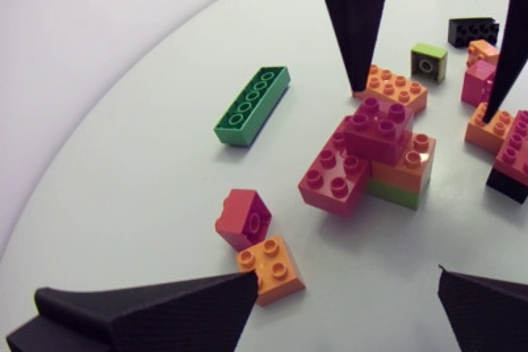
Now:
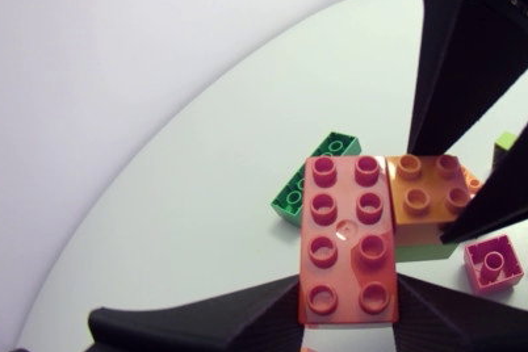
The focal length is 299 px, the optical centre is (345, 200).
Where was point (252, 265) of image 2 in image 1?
[203, 191]
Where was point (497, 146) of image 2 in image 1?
[414, 52]
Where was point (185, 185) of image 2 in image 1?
[119, 149]
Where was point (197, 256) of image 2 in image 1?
[142, 202]
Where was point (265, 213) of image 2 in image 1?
[210, 143]
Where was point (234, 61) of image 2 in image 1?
[150, 43]
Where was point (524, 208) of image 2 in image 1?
moved
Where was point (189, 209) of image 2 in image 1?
[126, 166]
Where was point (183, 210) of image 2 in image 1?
[119, 169]
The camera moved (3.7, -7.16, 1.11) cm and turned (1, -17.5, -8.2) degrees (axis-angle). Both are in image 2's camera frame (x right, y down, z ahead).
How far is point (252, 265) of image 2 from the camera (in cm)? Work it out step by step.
Match in image 1: (203, 191)
Lens distortion: too large to triangulate
Depth by eye ≈ 24.5 cm
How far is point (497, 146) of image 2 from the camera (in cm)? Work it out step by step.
Match in image 1: (414, 52)
Lens distortion: too large to triangulate
Depth by eye ≈ 21.2 cm
